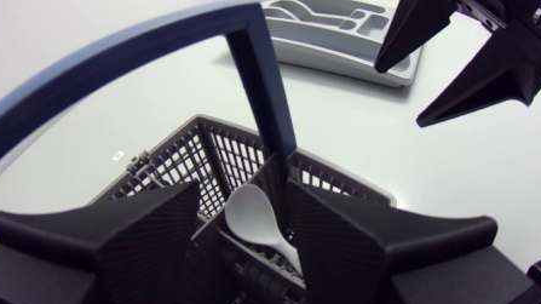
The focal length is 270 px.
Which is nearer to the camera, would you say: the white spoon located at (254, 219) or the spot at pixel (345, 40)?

Looks like the white spoon located at (254, 219).

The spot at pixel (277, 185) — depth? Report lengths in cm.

16.7 centimeters from the camera.

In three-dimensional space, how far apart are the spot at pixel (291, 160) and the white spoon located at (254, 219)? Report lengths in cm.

It comes to 4.0 centimeters.

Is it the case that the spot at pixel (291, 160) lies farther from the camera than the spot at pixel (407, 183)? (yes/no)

no

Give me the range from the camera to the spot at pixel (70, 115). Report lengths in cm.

Around 46.6 centimeters.

